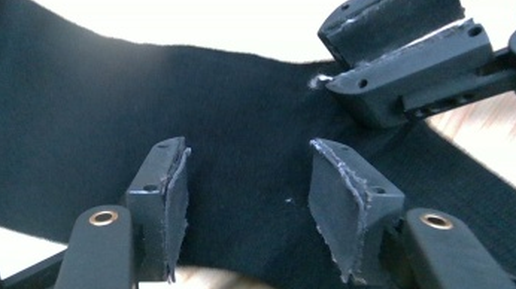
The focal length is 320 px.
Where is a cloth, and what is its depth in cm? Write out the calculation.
Pixel: (42, 103)
Edges: (189, 264), (248, 55)
Apparent size = √((248 - 189)² + (264 - 55)²) = 217 px
True size ≈ 7.9 cm
Depth = focal length × true size / apparent size = 320 × 7.9 / 217 = 11.6 cm
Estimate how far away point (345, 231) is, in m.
0.074
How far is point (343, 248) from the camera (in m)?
0.075
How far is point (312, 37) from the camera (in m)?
0.148
